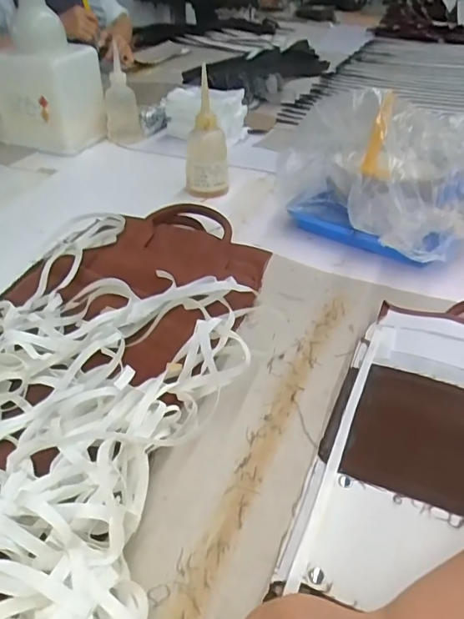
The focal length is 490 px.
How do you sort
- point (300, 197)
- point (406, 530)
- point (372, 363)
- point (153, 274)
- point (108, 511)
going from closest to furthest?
point (108, 511) < point (406, 530) < point (372, 363) < point (153, 274) < point (300, 197)

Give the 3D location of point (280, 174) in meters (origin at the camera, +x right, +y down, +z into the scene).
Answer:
(0.065, -0.179, 0.651)

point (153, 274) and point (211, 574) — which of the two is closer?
point (211, 574)

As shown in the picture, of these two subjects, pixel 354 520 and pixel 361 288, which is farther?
pixel 361 288

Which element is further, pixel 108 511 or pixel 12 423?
pixel 12 423

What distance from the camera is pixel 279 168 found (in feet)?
2.129

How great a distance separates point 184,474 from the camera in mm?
364

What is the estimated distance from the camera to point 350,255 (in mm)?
645

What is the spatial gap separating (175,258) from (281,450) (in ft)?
0.959

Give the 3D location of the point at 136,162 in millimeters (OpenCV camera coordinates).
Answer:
(-177, -272, 905)

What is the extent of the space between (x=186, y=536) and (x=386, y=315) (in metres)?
0.302

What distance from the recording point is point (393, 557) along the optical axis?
12.51 inches

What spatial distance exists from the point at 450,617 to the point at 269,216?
53.7 cm

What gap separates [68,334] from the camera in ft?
1.471

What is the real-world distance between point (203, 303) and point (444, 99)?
4.372 feet

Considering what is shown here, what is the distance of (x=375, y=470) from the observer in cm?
36.7

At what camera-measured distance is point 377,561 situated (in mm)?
316

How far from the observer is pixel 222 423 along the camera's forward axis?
0.403m

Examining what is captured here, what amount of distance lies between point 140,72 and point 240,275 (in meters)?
1.269

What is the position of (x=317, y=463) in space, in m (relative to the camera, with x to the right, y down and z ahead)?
(0.065, 0.117, 0.372)

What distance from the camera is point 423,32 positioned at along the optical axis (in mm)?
2242

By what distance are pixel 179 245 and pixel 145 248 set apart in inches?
1.67

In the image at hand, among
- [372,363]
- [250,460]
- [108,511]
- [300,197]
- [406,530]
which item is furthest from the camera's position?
[300,197]
